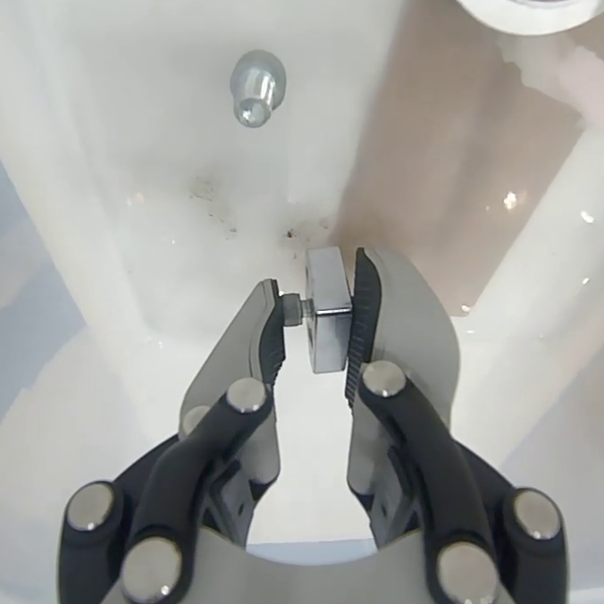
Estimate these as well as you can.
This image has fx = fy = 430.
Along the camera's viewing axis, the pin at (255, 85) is 10 centimetres out.
